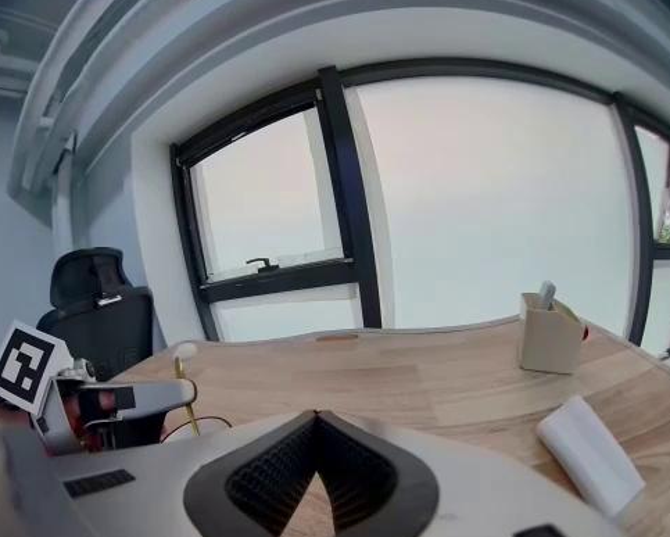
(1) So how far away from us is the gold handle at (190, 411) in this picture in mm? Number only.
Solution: 151
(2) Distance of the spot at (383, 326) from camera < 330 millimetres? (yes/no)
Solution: No
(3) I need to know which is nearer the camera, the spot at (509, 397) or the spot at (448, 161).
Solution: spot at (509, 397)
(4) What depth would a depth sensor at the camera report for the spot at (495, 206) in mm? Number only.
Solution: 760
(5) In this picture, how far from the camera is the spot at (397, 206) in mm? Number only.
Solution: 843
